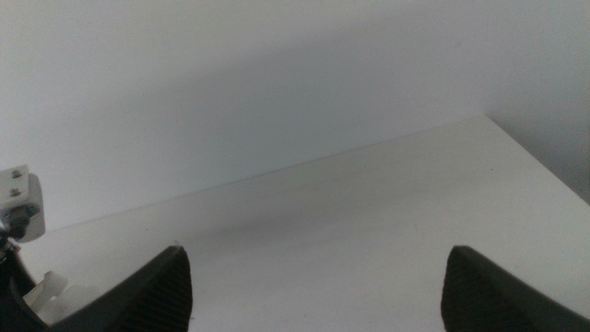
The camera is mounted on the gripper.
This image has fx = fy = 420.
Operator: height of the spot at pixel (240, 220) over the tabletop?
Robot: about 0 mm
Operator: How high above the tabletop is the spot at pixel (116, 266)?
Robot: about 0 mm
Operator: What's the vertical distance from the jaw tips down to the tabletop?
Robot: about 193 mm
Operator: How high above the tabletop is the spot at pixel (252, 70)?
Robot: about 167 mm
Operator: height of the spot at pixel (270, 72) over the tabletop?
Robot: about 156 mm
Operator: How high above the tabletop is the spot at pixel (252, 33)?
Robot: about 215 mm
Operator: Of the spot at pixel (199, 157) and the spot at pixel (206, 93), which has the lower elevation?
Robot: the spot at pixel (199, 157)
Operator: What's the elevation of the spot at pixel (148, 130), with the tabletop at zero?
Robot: about 126 mm
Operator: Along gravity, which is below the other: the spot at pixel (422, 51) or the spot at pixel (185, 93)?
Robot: the spot at pixel (422, 51)
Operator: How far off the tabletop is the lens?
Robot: about 270 mm
